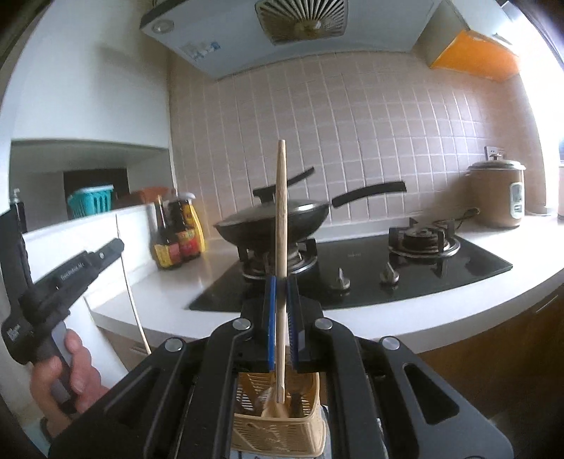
Query: is pixel column 242, row 190 nearer to camera compared to pixel column 433, row 323
Result: nope
Query: Is pixel column 149, row 339 more remote from the camera than pixel column 270, row 62?
Result: nope
Query: Pick the nearer of pixel column 409, row 148 and pixel column 310, row 249.
Result: Pixel column 310, row 249.
